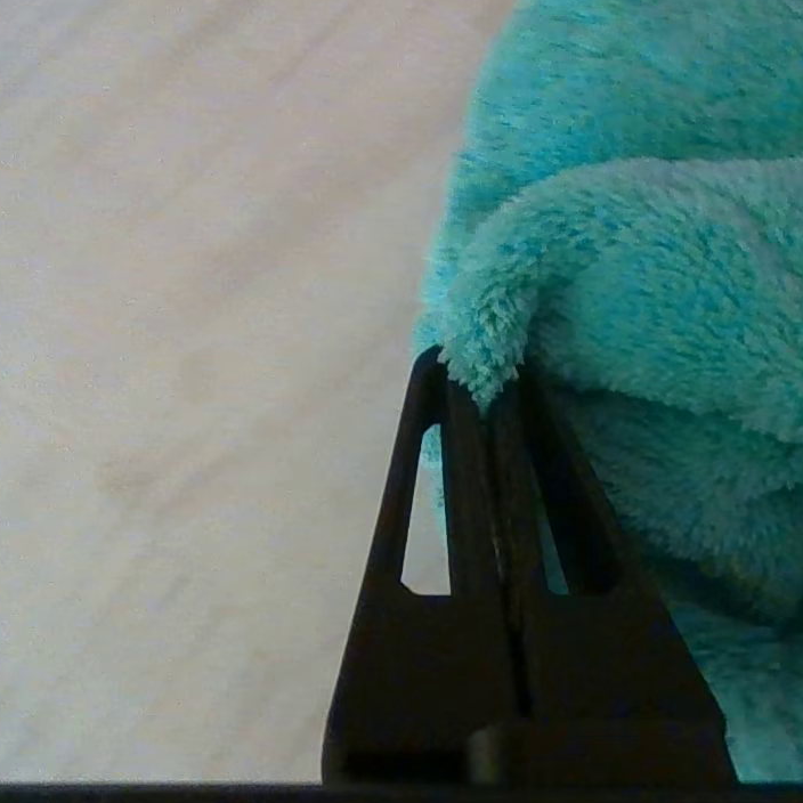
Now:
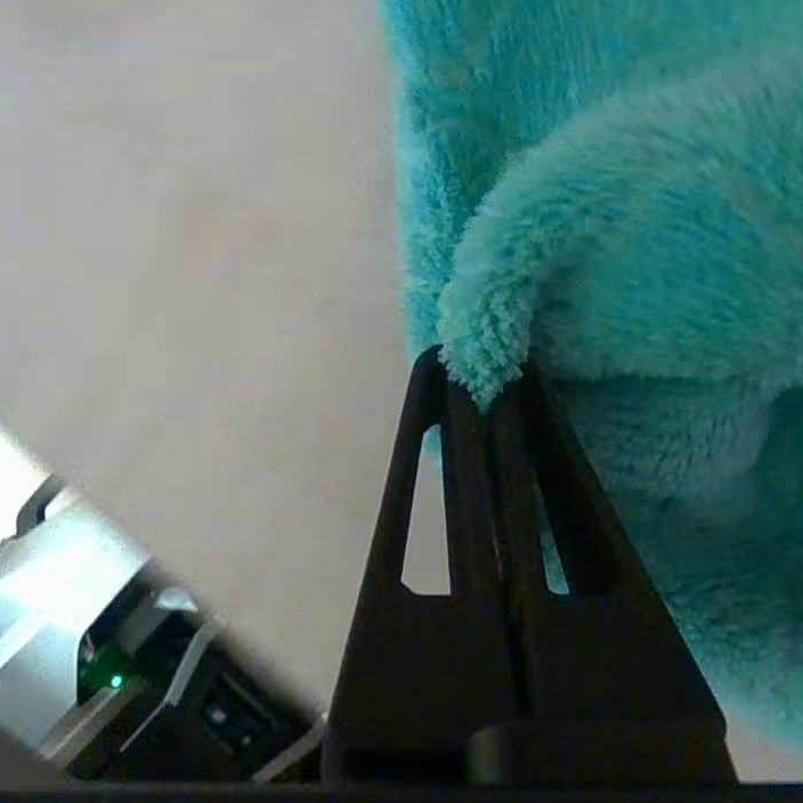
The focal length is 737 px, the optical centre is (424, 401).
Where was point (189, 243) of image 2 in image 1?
[257, 723]
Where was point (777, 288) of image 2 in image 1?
moved
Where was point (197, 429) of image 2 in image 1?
out of view
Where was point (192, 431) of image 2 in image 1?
out of view
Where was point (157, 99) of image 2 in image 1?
[234, 582]
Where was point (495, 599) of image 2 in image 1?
on the gripper
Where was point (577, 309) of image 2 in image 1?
moved
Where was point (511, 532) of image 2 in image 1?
on the gripper
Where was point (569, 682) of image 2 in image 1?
on the gripper
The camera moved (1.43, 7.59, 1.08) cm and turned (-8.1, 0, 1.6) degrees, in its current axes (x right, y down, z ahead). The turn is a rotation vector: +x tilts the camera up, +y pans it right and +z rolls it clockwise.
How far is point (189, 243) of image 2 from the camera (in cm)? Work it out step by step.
In image 1: (257, 723)
Lens distortion: small
Corrected for the turn = (257, 723) rotated by (8.1, 0, -1.6) degrees = (272, 610)
Parallax in y = 610 − 243 = 367 px
Pixels from centre = 610 − 401 = 209 px
Depth = (focal length × move down − pixels from centre × move ahead) ÷ parallax = (737 × 7.59 − 209 × 1.08) ÷ 367 = (5593.83 − 225.72) ÷ 367 = 5368.11 ÷ 367 = 14.6 cm
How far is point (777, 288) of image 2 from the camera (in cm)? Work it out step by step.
In image 1: it moved, so can't triangulate
Depth ≈ 11.7 cm
